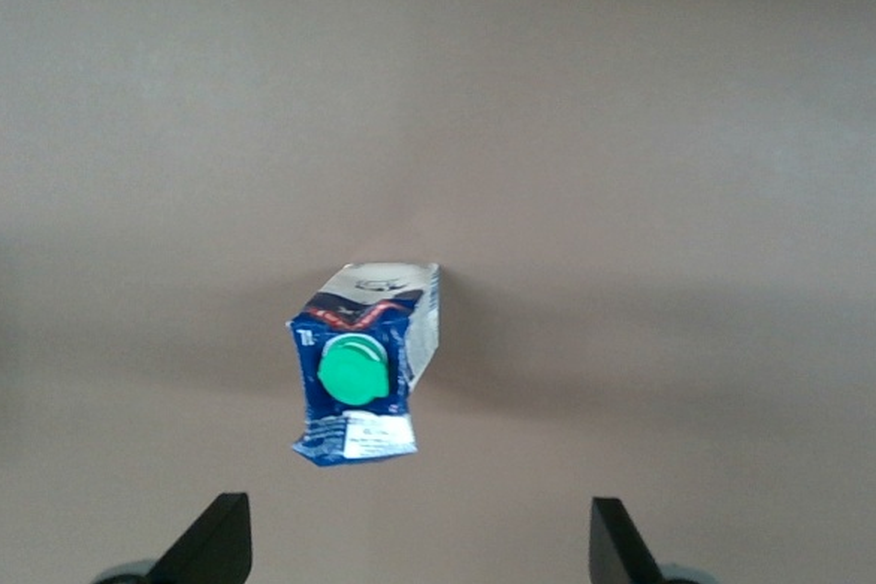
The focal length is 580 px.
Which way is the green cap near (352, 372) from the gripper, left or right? left
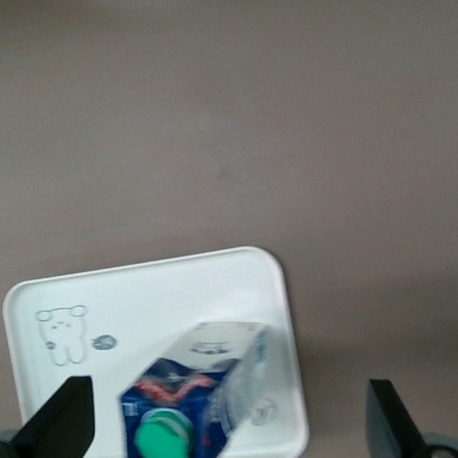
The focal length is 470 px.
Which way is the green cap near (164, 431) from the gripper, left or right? left
